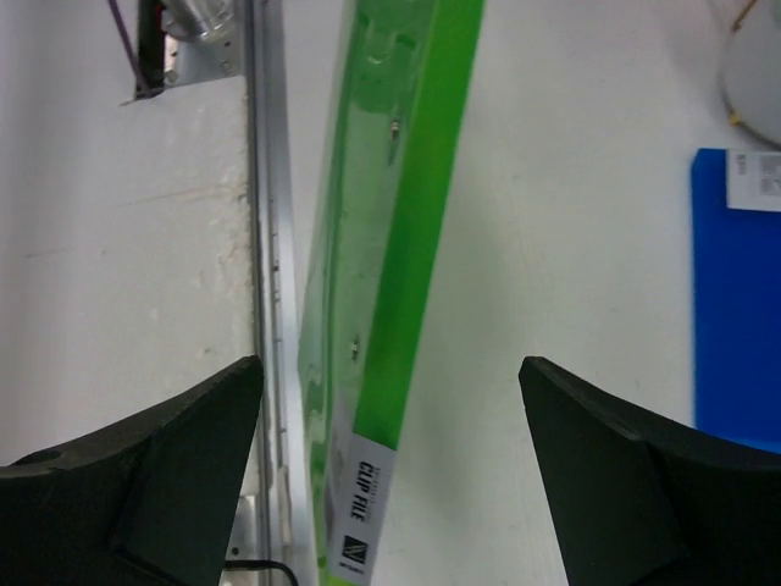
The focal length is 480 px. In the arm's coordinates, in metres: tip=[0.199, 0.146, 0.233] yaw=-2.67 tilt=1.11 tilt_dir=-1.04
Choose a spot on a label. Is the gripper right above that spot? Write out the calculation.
Label: at (361, 499)
Where the gripper would land: (397, 377)
Gap right in the image ≈ -0.019 m
Gap up in the image ≈ -0.043 m
Image right, in the arm's axes = (cos(yaw), sin(yaw)) = (cos(-2.67), sin(-2.67)) = (-0.891, -0.454)
Image up, in the arm's axes = (-sin(yaw), cos(yaw)) = (0.454, -0.891)
Move = gap right * image right + gap up * image up = -0.019 * (-0.891, -0.454) + (-0.043) * (0.454, -0.891) = (-0.003, 0.047) m
Target = tip + move = (0.199, 0.146) + (-0.003, 0.047) = (0.196, 0.193) m
Length of the move = sqrt((-0.003)^2 + 0.047^2) = 0.047 m
Lined up (within 0.02 m)? 0.047 >= 0.02, so no
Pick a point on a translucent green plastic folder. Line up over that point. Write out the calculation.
Translucent green plastic folder: at (408, 49)
Where the gripper would land: (397, 377)
Gap right in the image ≈ 0.009 m
Gap up in the image ≈ 0.102 m
Image right, in the arm's axes = (cos(yaw), sin(yaw)) = (cos(-2.67), sin(-2.67)) = (-0.891, -0.454)
Image up, in the arm's axes = (-sin(yaw), cos(yaw)) = (0.454, -0.891)
Move = gap right * image right + gap up * image up = 0.009 * (-0.891, -0.454) + 0.102 * (0.454, -0.891) = (0.038, -0.095) m
Target = tip + move = (0.199, 0.146) + (0.038, -0.095) = (0.237, 0.051) m
Length of the move = sqrt(0.038^2 + (-0.095)^2) = 0.102 m
Lined up already (within 0.02 m)? 0.102 >= 0.02, so no
